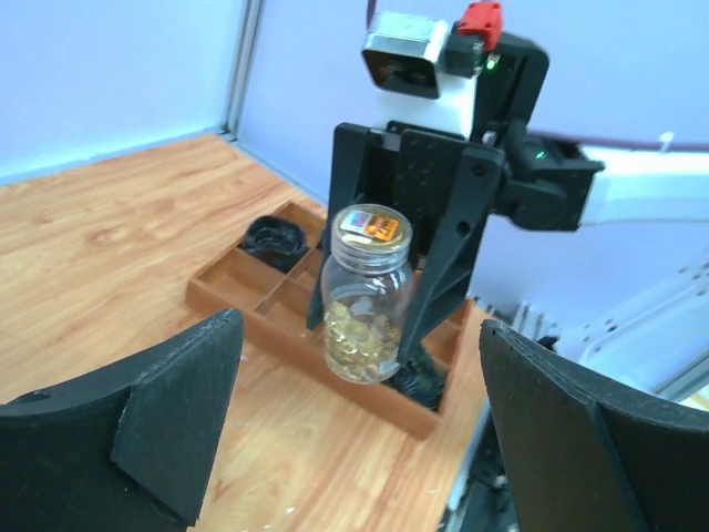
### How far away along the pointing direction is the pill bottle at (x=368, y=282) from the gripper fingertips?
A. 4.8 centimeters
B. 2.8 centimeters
A. 4.8 centimeters

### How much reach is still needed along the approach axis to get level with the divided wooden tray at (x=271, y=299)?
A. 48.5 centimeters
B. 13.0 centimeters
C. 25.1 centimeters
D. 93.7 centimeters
C. 25.1 centimeters

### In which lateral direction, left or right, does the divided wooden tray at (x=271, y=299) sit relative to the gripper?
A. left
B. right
A. left

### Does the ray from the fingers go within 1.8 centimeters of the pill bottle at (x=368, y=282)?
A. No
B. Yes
A. No

